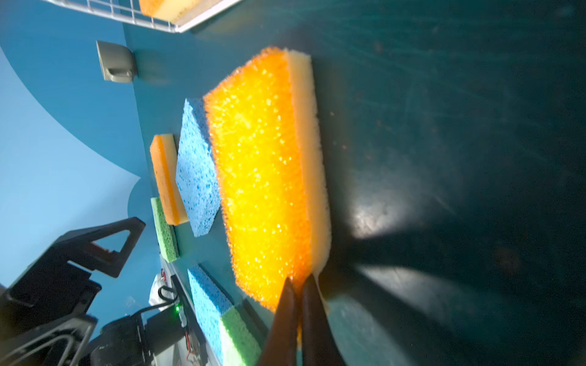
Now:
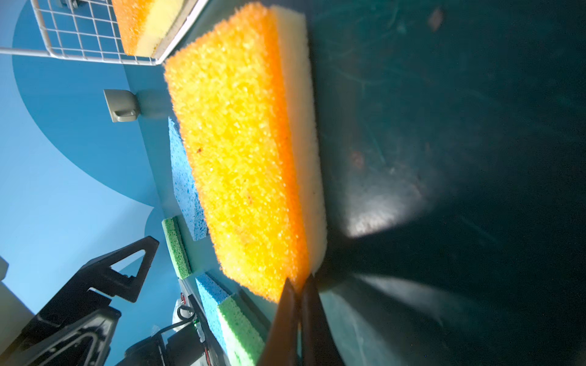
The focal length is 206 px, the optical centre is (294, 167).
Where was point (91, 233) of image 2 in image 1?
[70, 198]
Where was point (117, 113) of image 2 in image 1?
[111, 70]
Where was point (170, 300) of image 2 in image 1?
[149, 275]
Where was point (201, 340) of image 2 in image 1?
[183, 325]
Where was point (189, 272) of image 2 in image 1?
[177, 255]
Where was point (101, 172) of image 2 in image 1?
[86, 133]
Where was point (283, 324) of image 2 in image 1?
on the gripper
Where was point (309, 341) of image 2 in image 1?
on the gripper
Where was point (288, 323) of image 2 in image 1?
on the gripper
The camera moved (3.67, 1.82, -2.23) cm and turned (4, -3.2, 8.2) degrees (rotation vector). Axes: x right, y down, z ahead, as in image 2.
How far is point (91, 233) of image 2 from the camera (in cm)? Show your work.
In image 1: (70, 198)
Lens distortion: small
Corrected for the turn = (70, 198) rotated by (-4, 3.2, -8.2) degrees = (97, 241)
Parallax in y = 241 - 233 = 8 px, too small to triangulate
Depth ≈ 54.7 cm
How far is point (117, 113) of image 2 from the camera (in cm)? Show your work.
In image 1: (111, 70)
Lens distortion: small, but non-square pixels can throw off triangulation
Depth ≈ 44.2 cm
